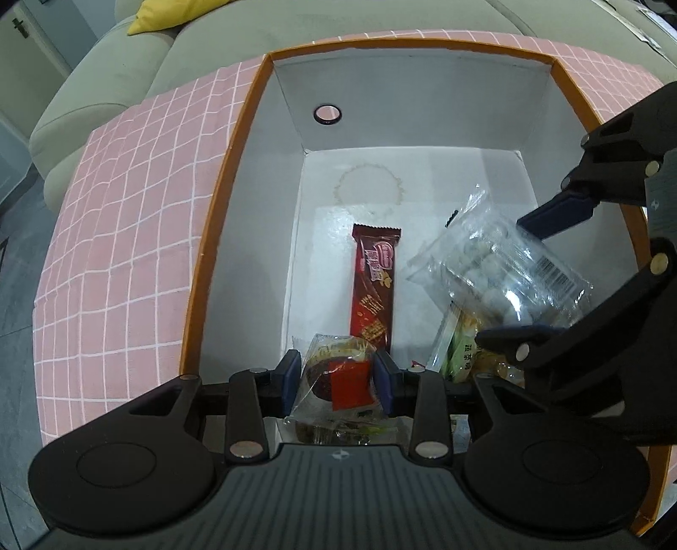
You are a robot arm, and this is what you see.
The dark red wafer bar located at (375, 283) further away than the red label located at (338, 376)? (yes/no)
Yes

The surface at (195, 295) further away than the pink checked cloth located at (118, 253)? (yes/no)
No

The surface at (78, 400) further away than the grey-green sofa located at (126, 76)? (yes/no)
No

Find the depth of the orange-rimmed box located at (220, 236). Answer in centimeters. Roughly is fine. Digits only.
14

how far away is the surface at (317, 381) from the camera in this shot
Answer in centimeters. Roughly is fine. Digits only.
14

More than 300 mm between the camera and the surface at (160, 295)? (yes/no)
No

